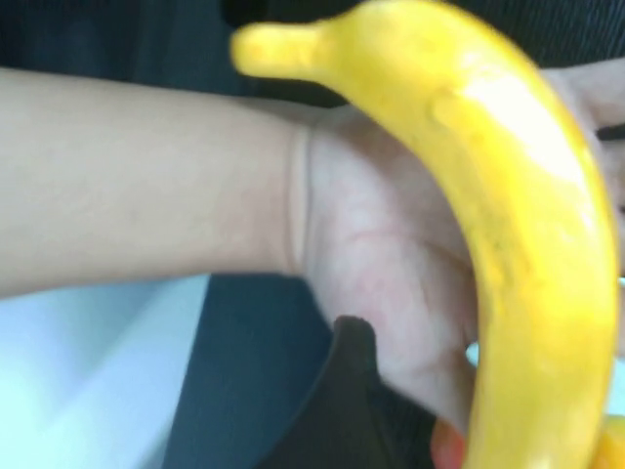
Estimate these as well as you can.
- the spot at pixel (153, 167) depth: 21.0 cm
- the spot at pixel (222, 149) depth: 21.5 cm
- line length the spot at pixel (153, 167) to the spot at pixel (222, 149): 2.5 cm
